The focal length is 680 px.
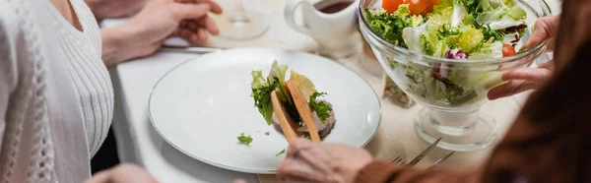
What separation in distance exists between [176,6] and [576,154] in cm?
89

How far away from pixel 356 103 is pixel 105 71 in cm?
37

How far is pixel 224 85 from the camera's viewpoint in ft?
3.54

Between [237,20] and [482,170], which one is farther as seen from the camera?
[237,20]

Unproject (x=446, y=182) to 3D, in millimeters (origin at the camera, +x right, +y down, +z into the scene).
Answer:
(123, 74, 552)

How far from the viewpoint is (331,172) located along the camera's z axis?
0.69 m

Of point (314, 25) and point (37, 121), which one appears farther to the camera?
point (314, 25)

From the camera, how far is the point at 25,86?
82 cm

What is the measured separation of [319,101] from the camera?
965mm

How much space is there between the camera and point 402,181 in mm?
572

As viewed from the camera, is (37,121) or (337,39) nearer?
(37,121)

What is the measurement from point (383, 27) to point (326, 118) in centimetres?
15

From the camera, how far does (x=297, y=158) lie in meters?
0.72

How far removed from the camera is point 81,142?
0.92m

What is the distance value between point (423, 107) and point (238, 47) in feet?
1.17

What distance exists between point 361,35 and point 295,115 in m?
0.32

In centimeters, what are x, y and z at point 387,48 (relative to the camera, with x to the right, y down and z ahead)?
(12, -6, 89)

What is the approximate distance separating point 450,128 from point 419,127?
5 centimetres

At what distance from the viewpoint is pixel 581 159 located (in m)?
0.44

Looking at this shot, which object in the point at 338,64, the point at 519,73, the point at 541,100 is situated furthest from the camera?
the point at 338,64

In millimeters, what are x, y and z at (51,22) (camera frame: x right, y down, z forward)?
(-316, -90, 879)

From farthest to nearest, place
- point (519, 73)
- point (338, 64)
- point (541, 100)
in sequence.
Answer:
point (338, 64) > point (519, 73) > point (541, 100)

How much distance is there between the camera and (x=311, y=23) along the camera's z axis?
1.16 meters
